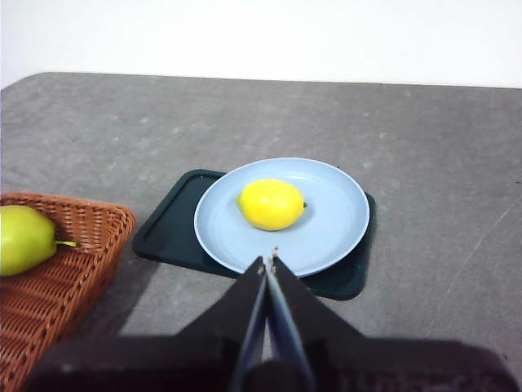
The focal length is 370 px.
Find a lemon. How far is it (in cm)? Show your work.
Position in the image: (271, 203)
Edges: (244, 217), (298, 189)
Apparent size = √((298 − 244)² + (217 − 189)²) = 61 px
Real size ≈ 6.8 cm
Depth = focal length × real size ÷ apparent size = 370 × 6.8 ÷ 61 = 41.2 cm
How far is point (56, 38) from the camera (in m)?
0.85
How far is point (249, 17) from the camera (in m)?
0.71
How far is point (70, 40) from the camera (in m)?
0.85
